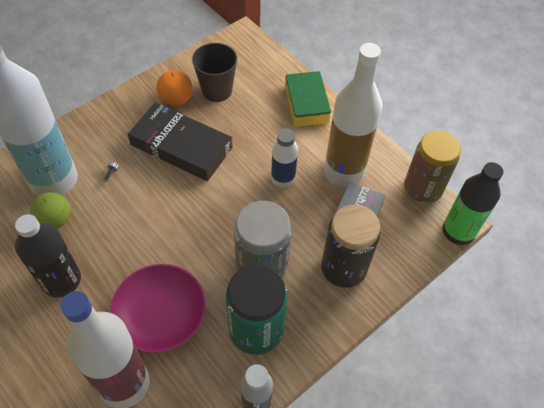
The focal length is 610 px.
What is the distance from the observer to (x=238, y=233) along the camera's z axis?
911 millimetres

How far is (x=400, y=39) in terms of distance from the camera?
2472 millimetres

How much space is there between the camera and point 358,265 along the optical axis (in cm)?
94.0

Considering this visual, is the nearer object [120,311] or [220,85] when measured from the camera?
[120,311]

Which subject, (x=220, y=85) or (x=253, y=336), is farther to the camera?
(x=220, y=85)

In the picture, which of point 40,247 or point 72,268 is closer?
point 40,247

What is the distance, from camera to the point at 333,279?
3.261ft

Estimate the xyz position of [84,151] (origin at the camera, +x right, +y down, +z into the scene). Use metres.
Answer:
(-0.353, -0.099, 1.149)

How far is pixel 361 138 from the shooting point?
100.0 cm

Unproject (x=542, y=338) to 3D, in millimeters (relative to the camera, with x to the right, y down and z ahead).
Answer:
(800, 398, 1805)

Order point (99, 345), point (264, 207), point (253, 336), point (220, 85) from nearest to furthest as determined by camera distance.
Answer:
point (99, 345) < point (253, 336) < point (264, 207) < point (220, 85)

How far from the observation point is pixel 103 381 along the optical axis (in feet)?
2.57

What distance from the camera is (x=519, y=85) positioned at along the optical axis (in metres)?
2.35

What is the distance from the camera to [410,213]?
1093 mm

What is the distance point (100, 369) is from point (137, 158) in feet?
1.62

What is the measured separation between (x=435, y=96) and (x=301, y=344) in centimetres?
159.5

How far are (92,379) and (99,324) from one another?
112mm

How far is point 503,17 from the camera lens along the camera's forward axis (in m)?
2.56

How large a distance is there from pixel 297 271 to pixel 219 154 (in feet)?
0.86

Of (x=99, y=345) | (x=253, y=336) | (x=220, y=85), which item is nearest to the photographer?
(x=99, y=345)

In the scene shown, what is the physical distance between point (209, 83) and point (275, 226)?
0.39 m

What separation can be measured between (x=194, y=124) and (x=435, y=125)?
4.348 feet

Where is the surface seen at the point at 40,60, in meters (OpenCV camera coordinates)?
(-0.896, -0.556, 2.359)
